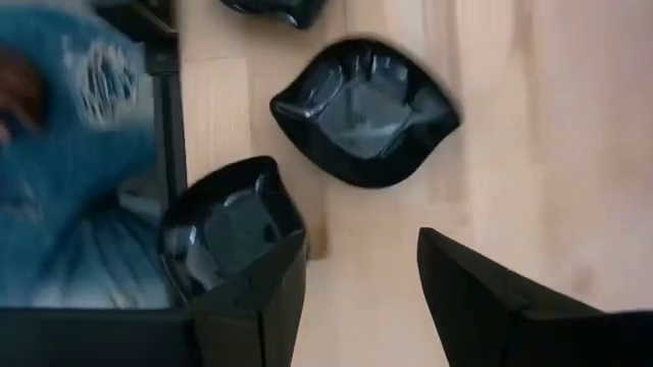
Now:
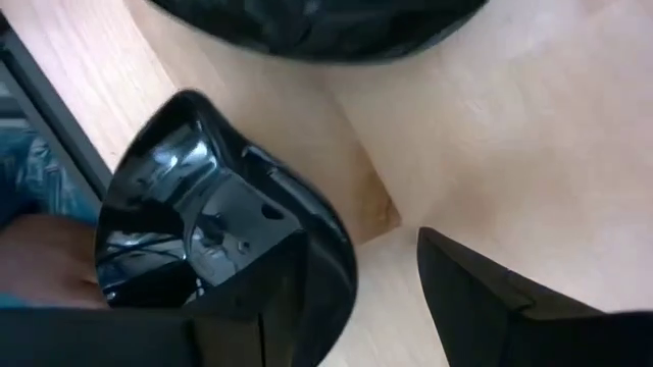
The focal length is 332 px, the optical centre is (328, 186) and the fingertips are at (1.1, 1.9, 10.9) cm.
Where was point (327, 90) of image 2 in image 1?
[324, 187]
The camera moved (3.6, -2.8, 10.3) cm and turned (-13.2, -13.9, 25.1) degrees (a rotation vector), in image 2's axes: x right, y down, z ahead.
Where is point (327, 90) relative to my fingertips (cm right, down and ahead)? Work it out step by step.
In image 1: (324, 187)
Lens distortion: small
Corrected for the turn = (324, 187) rotated by (13.2, 13.9, -25.1) degrees = (388, 94)
Parallax in x = 388 - 327 = 61 px
Pixels from centre = 388 - 328 = 60 px
Depth = (focal length × move right - pixels from centre × move ahead) / parallax = (332 × 3.6 - 60 × 10.3) / 61 = (1195.2 - 618) / 61 = 577.2 / 61 = 9.5 cm
Right of the camera = (x - centre x) × depth / focal length = (327 - 328) × 9.5 / 332 = 0.0 cm
Down from the camera = (y - centre y) × depth / focal length = (90 - 186) × 9.5 / 332 = -2.7 cm
Offset = (right, down, depth) - fingertips = (0.0, -2.7, 9.5) - (1.1, 1.9, 10.9) = (-1.1, -4.6, -1.4) cm
Between the fingers? no
